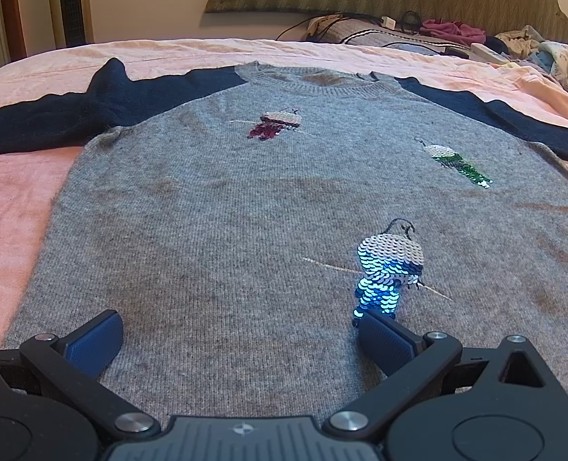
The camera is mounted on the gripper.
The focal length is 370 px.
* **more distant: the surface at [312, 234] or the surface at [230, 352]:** surface at [312, 234]
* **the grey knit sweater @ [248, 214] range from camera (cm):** 20
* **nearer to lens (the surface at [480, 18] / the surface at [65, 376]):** surface at [65, 376]
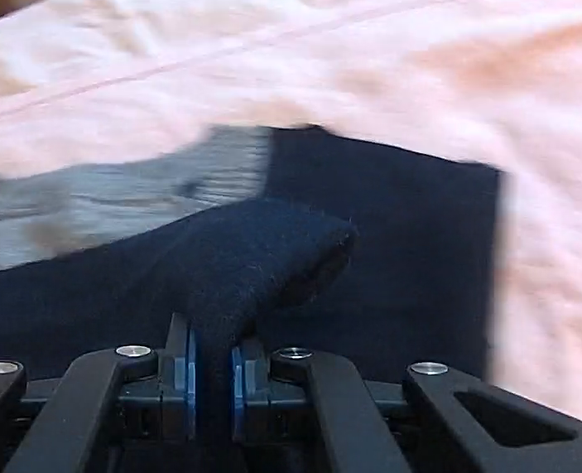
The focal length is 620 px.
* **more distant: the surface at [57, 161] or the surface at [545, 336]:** surface at [57, 161]
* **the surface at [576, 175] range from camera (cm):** 21
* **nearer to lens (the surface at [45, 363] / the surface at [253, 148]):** surface at [45, 363]
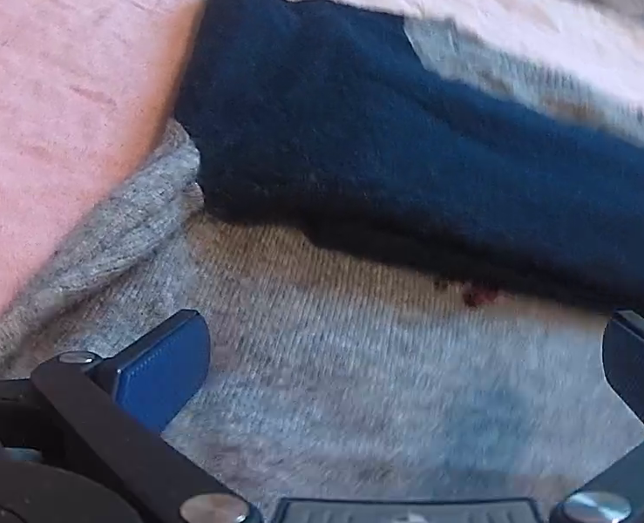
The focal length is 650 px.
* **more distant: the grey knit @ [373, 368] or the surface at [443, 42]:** surface at [443, 42]
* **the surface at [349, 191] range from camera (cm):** 19
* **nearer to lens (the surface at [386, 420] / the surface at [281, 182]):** surface at [386, 420]
